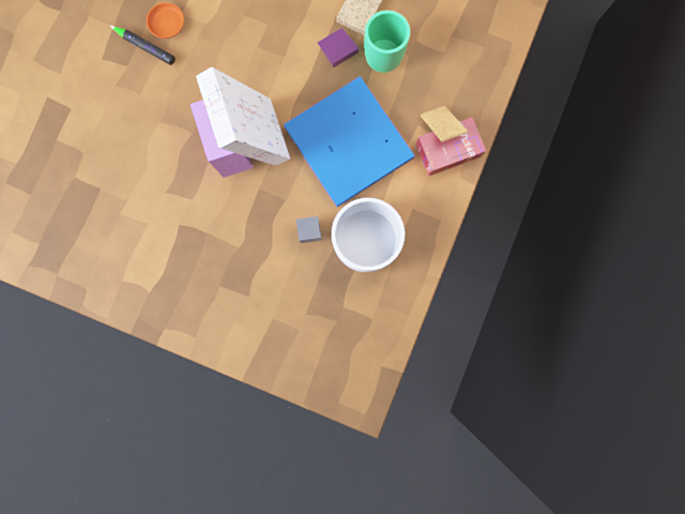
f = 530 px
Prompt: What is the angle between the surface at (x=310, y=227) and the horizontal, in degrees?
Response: 0°

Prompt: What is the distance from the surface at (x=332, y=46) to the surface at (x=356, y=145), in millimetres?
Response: 169 mm

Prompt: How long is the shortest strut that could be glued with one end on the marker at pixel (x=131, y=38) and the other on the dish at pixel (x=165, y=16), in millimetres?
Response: 13 mm

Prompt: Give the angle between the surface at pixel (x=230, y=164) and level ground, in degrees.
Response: 90°

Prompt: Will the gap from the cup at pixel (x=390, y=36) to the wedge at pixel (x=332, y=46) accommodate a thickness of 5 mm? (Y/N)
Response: Y

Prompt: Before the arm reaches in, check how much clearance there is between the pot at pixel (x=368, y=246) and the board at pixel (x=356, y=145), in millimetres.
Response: 17 mm

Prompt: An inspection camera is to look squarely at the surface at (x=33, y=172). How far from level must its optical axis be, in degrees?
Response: 90°

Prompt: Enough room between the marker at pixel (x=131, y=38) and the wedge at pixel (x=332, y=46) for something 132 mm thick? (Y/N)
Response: Y

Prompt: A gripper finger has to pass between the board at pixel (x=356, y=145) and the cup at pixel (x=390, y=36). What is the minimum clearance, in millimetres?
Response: 26 mm

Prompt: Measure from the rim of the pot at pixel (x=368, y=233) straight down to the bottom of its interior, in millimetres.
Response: 62 mm

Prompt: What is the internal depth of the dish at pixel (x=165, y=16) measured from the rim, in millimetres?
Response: 8 mm

